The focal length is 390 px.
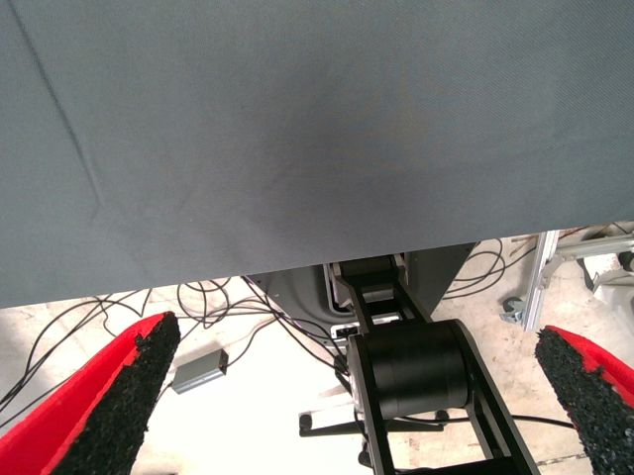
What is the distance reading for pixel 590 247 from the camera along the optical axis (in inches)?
47.58

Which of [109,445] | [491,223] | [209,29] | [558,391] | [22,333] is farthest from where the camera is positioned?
[22,333]

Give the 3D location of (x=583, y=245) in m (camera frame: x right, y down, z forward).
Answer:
(0.829, 0.015, 1.214)

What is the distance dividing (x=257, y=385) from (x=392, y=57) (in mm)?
1516

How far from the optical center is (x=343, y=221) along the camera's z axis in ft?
0.790

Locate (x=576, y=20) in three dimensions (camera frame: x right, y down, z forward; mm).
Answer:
(130, -114, 196)

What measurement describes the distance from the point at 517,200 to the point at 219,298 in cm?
117.5

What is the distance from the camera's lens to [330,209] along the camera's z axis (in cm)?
23.6

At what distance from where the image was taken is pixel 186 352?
4.633ft

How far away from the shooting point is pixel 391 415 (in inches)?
20.60

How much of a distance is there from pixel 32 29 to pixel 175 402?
1.622 meters

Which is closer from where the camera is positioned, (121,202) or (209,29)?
(209,29)

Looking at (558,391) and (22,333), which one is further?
(22,333)

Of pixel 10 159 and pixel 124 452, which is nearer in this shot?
pixel 124 452

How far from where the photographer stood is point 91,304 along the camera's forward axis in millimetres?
1213

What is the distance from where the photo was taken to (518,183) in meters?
0.240

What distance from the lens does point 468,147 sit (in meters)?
0.225

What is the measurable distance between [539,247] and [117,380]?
1347 millimetres

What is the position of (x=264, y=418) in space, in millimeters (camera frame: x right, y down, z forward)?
(-248, 751, 1625)

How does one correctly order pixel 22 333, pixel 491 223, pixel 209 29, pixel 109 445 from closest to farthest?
pixel 109 445 → pixel 209 29 → pixel 491 223 → pixel 22 333

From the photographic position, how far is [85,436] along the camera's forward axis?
0.061m

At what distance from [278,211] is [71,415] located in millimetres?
176

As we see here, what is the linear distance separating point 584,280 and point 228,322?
127.1 cm
